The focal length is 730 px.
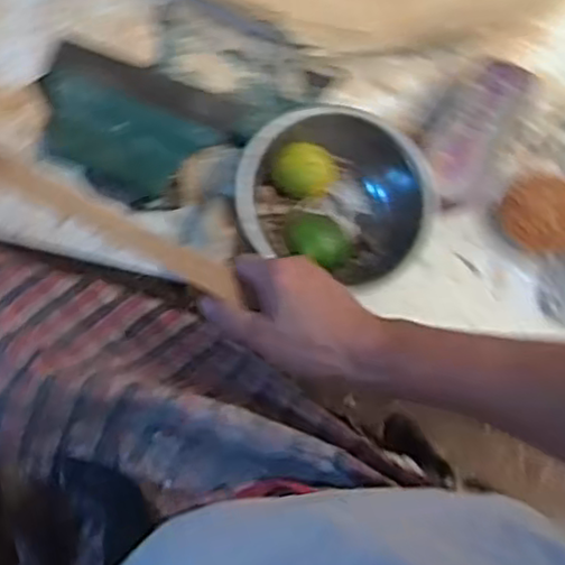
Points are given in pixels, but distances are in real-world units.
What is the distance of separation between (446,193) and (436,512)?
0.424m

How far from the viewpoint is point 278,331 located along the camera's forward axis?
1.728 ft

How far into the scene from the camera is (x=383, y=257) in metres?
0.723

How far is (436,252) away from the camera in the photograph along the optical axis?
2.440ft

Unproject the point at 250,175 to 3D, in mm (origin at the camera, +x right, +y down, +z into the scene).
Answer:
(-29, -96, 651)

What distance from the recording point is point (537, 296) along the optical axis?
74.7cm

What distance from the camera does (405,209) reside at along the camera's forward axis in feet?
2.320

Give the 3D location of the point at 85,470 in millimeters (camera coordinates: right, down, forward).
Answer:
(-152, 140, 577)

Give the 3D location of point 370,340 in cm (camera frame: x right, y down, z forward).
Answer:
(5.2, 3.3, 51.9)

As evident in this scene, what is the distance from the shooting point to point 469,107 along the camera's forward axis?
72.4 centimetres

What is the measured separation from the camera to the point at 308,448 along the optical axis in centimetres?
53.9

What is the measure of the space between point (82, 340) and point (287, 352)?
0.180 meters

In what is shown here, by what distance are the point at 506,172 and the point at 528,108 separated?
75mm

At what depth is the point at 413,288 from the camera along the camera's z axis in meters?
0.735

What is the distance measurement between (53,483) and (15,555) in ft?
0.453

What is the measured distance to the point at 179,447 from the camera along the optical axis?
1.871ft
